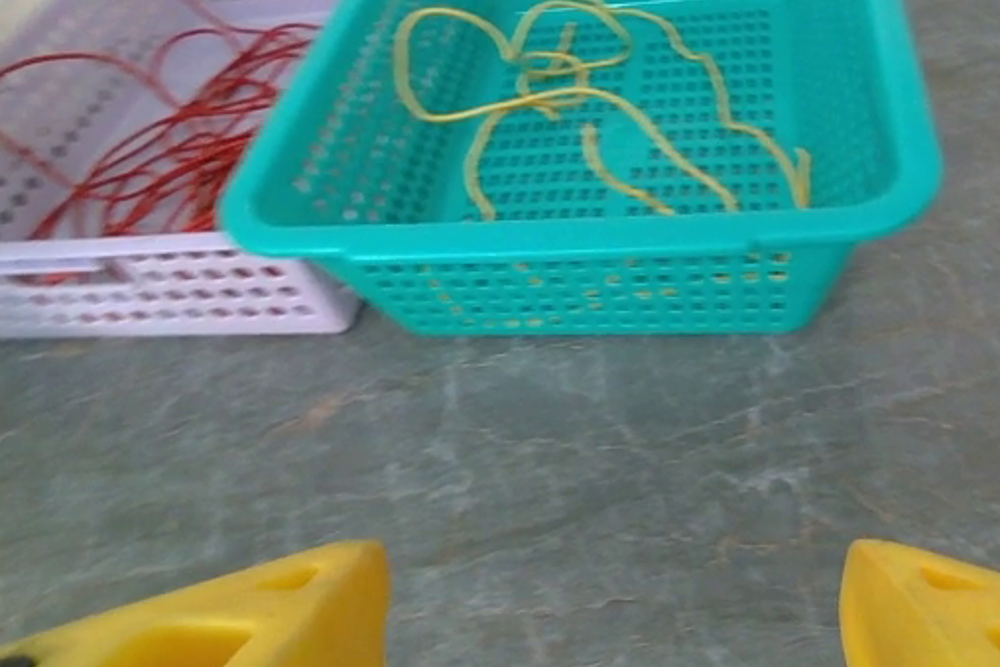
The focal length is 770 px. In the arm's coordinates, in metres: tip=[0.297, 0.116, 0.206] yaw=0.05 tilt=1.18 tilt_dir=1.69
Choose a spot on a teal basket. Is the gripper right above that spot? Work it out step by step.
Teal basket: at (565, 248)
Spot straight below the gripper: below the image
Error right in the image ≈ -0.031 m
Error up in the image ≈ 0.141 m
Image right, in the arm's axes = (cos(yaw), sin(yaw)) = (cos(0.05), sin(0.05)) = (0.999, 0.050)
Image up, in the arm's axes = (-sin(yaw), cos(yaw)) = (-0.050, 0.999)
Move = error right * image right + error up * image up = -0.031 * (0.999, 0.050) + 0.141 * (-0.050, 0.999) = (-0.038, 0.139) m
Goal = tip + move = (0.297, 0.116) + (-0.038, 0.139) = (0.259, 0.255) m
Distance to move = sqrt((-0.038)^2 + 0.139^2) = 0.144 m
Lined up (within 0.02 m)? 0.144 >= 0.02, so no
